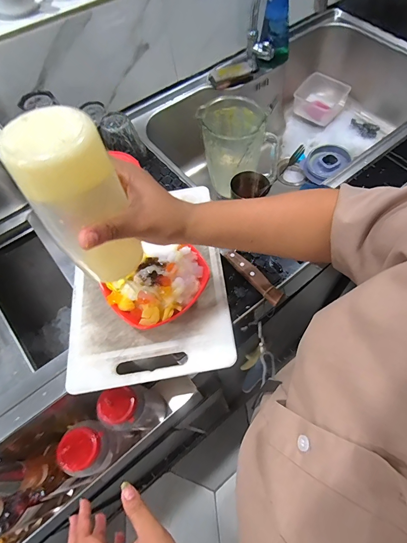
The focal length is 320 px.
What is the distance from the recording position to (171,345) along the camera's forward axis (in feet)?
1.56

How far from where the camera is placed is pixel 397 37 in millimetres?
801

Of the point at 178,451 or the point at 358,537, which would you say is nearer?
the point at 358,537

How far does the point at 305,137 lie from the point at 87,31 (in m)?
0.62

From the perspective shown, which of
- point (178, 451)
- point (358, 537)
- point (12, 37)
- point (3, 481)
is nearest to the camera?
point (358, 537)

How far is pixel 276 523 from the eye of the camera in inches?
8.35

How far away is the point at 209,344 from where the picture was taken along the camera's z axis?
18.70 inches

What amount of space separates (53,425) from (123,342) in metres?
0.23

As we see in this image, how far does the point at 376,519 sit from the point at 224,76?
87.0 centimetres

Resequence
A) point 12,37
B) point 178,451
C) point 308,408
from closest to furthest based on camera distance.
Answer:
point 308,408
point 12,37
point 178,451

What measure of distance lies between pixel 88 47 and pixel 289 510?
0.79 m

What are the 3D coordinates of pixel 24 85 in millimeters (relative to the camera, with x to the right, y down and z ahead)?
(-330, -346, 638)

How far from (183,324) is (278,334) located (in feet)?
2.59

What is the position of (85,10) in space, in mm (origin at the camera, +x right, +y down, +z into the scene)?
(-212, -477, 617)

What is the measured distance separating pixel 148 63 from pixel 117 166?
56.7cm

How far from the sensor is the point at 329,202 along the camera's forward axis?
36.0 cm

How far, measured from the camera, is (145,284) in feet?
1.45

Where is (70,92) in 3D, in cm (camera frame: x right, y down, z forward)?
(-26.5, -36.2, 68.4)

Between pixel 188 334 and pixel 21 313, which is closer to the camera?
pixel 188 334

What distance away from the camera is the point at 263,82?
841 millimetres

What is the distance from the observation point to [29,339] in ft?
2.87

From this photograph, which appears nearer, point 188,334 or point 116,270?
point 116,270

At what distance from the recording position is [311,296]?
3.501 ft
